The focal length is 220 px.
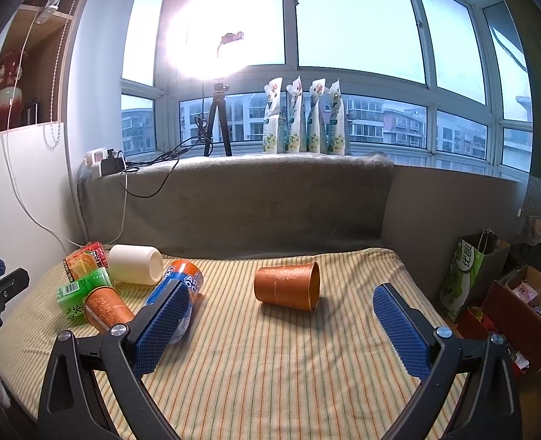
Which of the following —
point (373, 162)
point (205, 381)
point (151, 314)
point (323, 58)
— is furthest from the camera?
point (323, 58)

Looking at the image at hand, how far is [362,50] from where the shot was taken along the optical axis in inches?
37.93

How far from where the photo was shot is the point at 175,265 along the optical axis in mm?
318

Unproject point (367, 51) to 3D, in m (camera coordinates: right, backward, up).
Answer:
(0.568, -0.963, 1.005)

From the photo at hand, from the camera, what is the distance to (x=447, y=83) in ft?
3.029

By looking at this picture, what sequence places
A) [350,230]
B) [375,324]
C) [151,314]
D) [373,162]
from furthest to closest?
[350,230] → [373,162] → [375,324] → [151,314]

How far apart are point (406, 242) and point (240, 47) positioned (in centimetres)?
68.5

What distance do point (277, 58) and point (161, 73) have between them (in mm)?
672

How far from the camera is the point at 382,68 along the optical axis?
3.261ft

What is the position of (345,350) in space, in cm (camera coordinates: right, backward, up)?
(9.0, -22.9, -15.9)

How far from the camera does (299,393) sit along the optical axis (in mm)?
179

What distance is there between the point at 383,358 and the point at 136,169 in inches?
23.79

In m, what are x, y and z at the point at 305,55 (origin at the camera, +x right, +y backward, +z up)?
(0.186, -1.008, 0.929)

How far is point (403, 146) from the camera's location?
3.759 ft

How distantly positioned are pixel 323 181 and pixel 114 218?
0.535 m

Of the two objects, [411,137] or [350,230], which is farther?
[411,137]

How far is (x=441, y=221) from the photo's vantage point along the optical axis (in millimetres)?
466

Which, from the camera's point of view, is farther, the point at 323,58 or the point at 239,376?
the point at 323,58

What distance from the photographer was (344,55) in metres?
0.989

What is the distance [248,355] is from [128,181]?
466 millimetres

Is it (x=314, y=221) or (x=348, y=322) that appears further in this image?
(x=314, y=221)

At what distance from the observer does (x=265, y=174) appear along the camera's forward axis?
45.1 cm

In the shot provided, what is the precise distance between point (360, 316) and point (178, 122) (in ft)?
4.274
